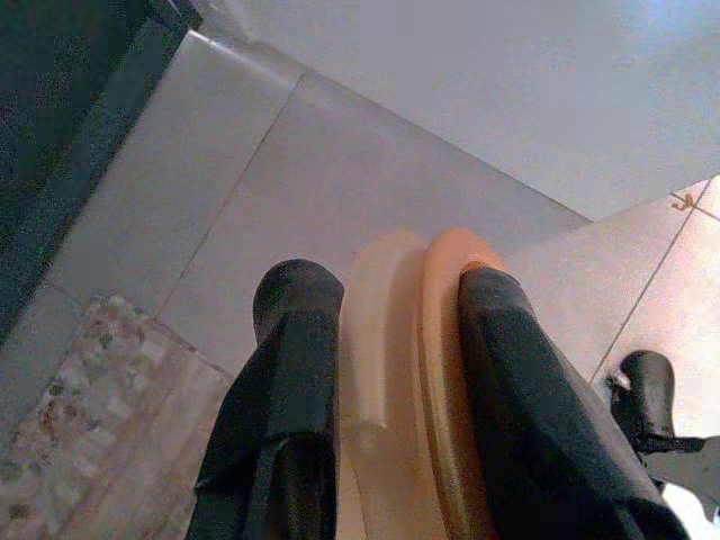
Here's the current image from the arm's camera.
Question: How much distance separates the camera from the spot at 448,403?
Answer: The spot at 448,403 sits about 7 cm away.

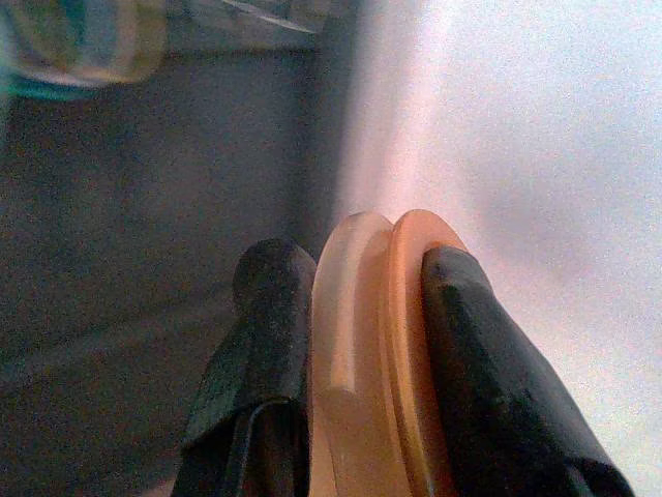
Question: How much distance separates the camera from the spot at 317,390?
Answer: The spot at 317,390 sits about 7 cm away.

